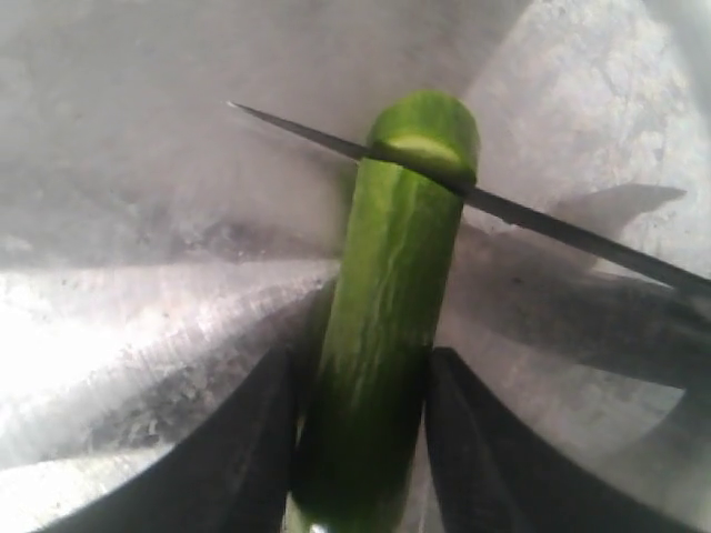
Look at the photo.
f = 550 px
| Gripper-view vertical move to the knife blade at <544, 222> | Up |
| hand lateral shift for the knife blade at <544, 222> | 5 centimetres to the right |
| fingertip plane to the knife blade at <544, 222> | 3 centimetres |
